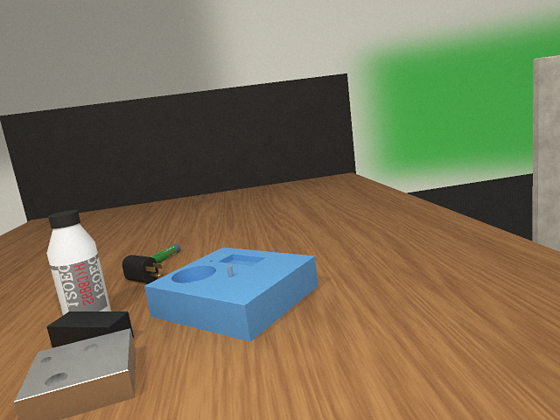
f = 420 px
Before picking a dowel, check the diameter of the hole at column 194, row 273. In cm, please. ~5.2 cm
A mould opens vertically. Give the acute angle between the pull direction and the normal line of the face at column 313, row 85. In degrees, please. ~90°
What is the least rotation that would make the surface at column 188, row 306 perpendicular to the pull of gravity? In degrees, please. ~90°
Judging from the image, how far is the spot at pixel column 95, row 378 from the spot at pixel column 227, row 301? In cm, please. ~12.7 cm
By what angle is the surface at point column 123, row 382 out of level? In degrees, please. ~90°
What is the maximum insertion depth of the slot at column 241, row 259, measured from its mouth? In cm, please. ~0.8 cm
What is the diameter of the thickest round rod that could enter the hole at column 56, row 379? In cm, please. ~1.6 cm
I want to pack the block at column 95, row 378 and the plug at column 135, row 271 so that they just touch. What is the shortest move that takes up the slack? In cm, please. ~17.1 cm
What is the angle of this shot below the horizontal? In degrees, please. ~13°
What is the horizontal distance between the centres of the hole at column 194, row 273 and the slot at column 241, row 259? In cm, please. ~6.1 cm
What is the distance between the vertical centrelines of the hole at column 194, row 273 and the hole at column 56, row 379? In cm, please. ~18.4 cm
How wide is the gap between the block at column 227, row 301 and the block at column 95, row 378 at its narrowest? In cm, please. ~5.7 cm
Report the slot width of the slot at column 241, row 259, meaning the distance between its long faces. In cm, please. ~2.8 cm
